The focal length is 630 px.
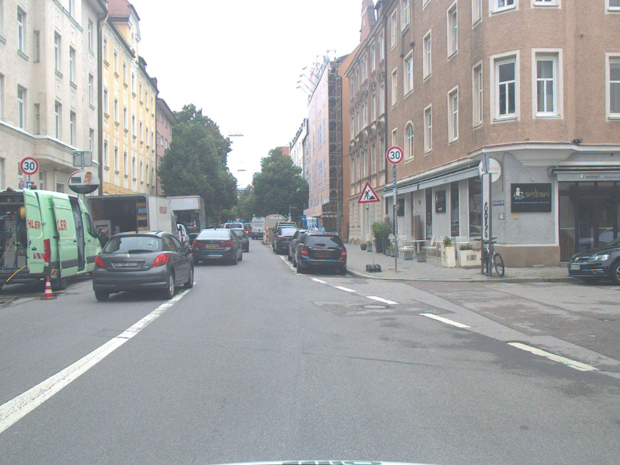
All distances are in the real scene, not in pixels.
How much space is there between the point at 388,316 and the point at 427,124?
2097 centimetres

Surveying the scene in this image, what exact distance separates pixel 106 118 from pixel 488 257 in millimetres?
35966

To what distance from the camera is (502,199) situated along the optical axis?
2140cm

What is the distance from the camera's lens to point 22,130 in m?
30.4

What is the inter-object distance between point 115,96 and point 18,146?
22102mm

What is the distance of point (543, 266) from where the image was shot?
20845mm

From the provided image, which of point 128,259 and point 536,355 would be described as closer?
point 536,355

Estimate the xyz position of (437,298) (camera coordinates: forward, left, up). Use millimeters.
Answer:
(13688, -2770, -1383)

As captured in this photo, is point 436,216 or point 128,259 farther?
point 436,216

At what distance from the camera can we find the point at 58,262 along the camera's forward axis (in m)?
16.5

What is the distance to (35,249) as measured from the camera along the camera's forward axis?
15.2 metres

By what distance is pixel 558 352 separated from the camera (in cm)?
802

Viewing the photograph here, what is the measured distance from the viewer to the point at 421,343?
8.46m

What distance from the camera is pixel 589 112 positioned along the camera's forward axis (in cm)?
2107

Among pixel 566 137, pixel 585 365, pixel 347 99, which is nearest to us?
pixel 585 365

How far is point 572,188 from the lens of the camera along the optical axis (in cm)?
2293

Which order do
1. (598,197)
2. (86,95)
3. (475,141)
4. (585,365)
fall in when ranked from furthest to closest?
(86,95) > (598,197) > (475,141) > (585,365)

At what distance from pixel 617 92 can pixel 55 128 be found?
26593 mm

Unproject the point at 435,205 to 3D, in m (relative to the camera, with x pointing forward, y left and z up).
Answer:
(29.07, -5.82, 1.17)

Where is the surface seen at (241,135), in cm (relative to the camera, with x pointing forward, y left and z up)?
(5634, 615, 833)

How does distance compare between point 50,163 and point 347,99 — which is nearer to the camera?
point 50,163

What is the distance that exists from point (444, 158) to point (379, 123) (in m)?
13.6

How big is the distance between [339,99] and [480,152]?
38673 mm
